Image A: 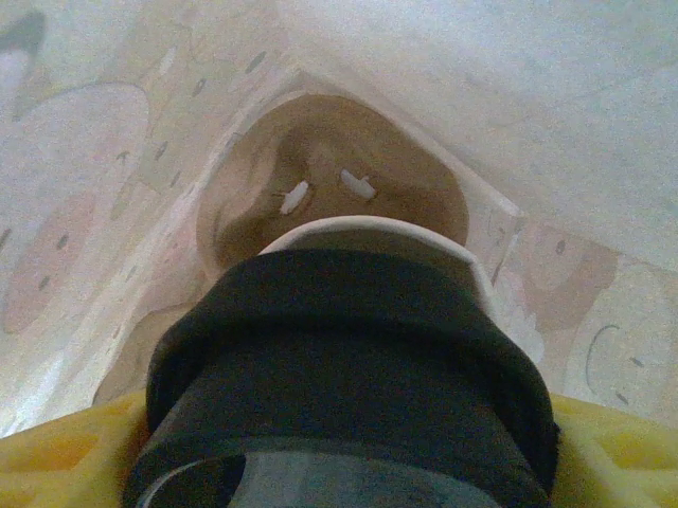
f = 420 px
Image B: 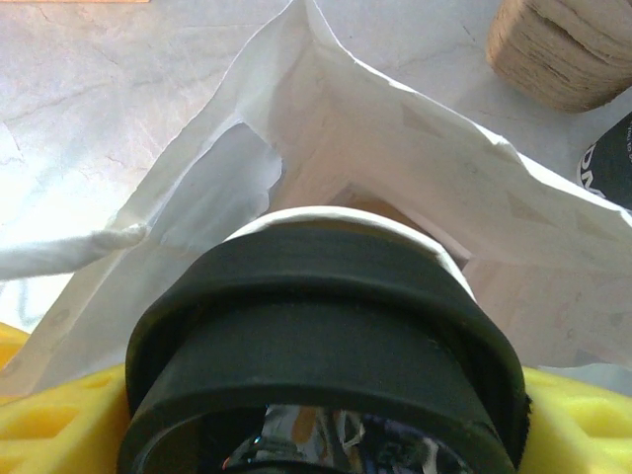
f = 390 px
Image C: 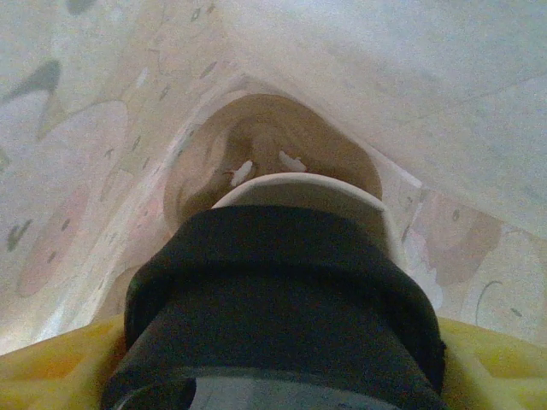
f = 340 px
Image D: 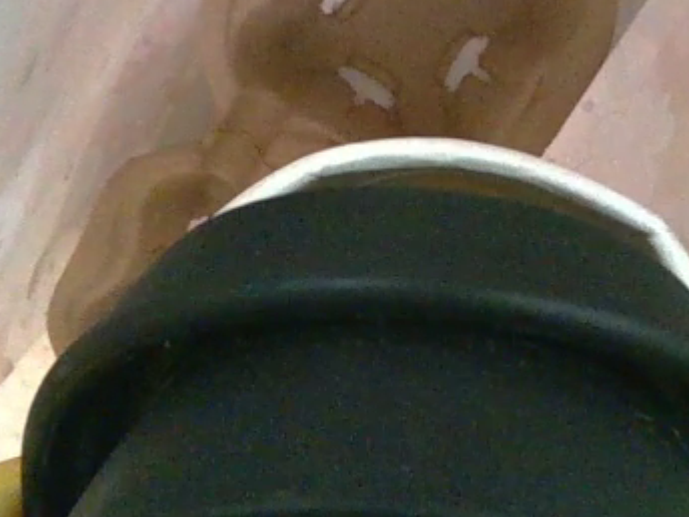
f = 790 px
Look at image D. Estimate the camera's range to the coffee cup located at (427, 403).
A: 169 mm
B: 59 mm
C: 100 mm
B
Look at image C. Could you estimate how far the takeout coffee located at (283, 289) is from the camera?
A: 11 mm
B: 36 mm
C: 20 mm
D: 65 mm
D
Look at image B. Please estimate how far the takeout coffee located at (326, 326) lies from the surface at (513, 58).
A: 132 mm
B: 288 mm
B
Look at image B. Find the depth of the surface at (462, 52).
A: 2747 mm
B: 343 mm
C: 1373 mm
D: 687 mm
B
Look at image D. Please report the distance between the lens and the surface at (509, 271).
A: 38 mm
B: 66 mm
B
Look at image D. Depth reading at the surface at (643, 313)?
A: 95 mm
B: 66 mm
B
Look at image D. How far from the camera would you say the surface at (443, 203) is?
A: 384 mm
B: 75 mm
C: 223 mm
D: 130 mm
B
